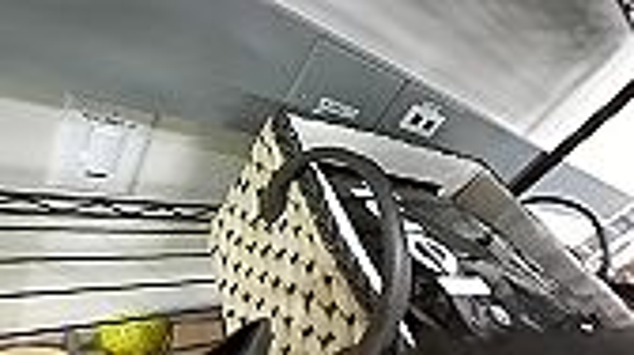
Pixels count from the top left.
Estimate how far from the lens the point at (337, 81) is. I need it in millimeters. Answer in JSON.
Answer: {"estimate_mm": 358}
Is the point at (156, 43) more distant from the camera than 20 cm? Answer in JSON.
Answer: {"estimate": true}
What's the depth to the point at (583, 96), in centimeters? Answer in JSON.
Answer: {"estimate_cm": 63.7}
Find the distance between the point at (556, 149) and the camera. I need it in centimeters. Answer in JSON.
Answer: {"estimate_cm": 63.2}
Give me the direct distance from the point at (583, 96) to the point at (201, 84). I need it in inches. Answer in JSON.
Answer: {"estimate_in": 27.6}
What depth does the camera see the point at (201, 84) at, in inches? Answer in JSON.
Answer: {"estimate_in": 12.1}
